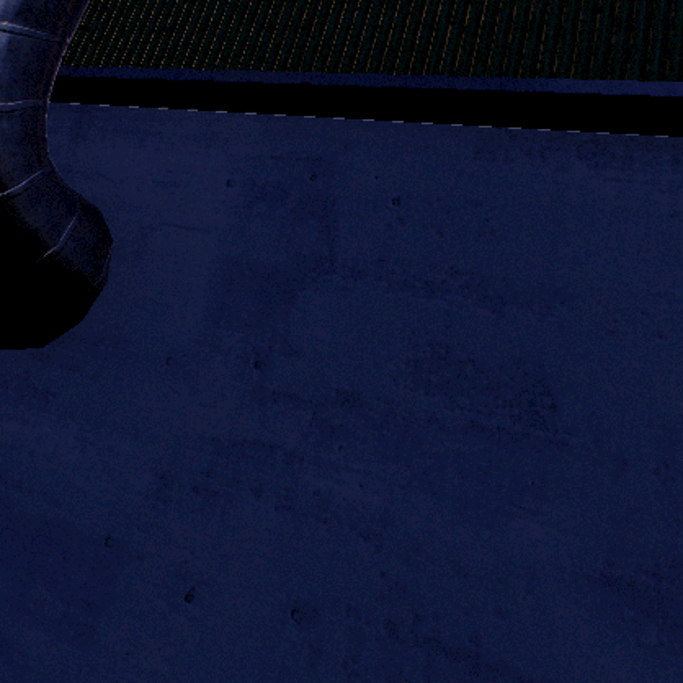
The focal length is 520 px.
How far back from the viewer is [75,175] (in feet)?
10.4

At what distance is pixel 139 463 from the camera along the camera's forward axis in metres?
2.60

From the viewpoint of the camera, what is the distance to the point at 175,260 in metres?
2.84

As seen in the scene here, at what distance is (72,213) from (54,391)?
0.96 metres

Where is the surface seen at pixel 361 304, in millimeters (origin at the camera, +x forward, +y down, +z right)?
(2514, -191, 94)

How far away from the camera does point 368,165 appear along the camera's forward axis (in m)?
2.68

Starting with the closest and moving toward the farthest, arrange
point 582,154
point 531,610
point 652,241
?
point 531,610 < point 652,241 < point 582,154

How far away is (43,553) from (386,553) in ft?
5.48

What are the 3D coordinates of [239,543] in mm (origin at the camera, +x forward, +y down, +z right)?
(2396, 869, -453)

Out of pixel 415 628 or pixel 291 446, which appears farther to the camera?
pixel 291 446

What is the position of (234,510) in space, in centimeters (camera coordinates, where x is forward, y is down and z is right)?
(243, 74, -49)

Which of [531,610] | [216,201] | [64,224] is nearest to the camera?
[531,610]

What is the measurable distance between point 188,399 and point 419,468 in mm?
1161

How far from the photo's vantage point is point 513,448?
2.21 metres

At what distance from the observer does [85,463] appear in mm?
2673

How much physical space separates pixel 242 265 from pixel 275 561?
1409 mm

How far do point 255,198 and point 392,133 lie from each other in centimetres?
82

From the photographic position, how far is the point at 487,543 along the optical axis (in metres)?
2.16

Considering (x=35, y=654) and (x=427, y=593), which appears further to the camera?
(x=35, y=654)

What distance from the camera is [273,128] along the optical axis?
289cm

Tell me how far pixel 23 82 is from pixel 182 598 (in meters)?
2.38

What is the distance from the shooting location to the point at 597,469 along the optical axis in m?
2.12

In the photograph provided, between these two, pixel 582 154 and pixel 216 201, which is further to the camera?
pixel 216 201
